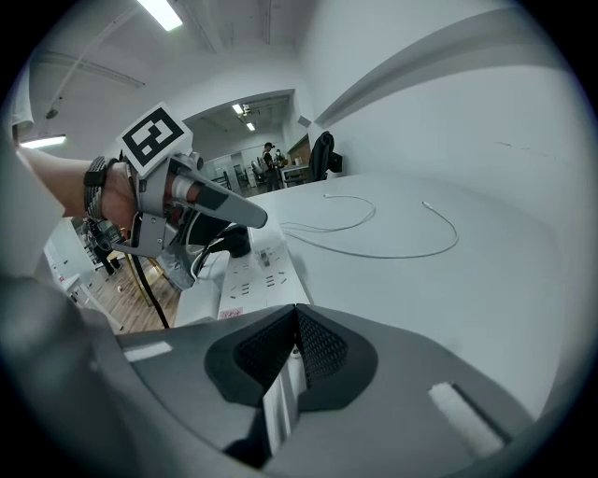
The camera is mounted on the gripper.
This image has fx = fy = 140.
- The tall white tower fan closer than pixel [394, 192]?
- There isn't a tall white tower fan in this view.
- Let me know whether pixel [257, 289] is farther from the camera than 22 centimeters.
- No.
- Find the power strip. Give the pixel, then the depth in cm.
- [257, 271], 17.1 centimeters
